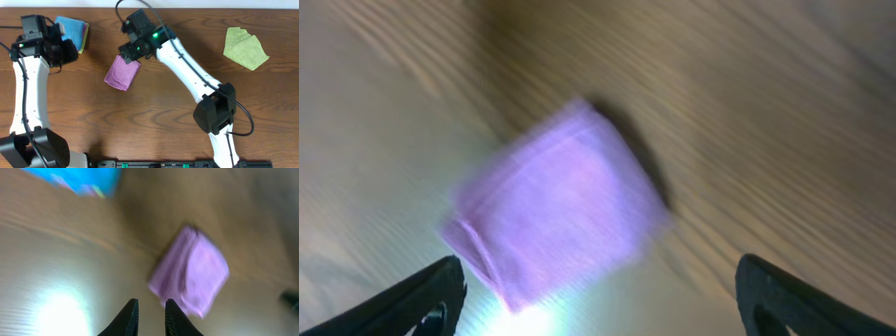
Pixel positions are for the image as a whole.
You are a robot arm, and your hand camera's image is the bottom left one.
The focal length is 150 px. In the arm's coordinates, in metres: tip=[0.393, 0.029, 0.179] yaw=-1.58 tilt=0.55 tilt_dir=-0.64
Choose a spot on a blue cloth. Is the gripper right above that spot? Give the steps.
Blue cloth: at (80, 179)
Where the gripper would land: (114, 268)
Offset right in the image ~ -0.051 m
Offset up in the image ~ 0.122 m
Image right, in the arm's axes = (cos(yaw), sin(yaw)) = (cos(-1.58), sin(-1.58)) = (-0.009, -1.000)
Image up, in the arm's axes = (-sin(yaw), cos(yaw)) = (1.000, -0.009)
Move = offset right * image right + offset up * image up = -0.051 * (-0.009, -1.000) + 0.122 * (1.000, -0.009) = (0.122, 0.050) m
New position = tip + move = (0.393, 0.029) + (0.122, 0.050) = (0.515, 0.079) m
Distance to move = sqrt(0.122**2 + 0.050**2) = 0.132 m
Lined up (within 0.02 m)? 0.132 >= 0.02, so no
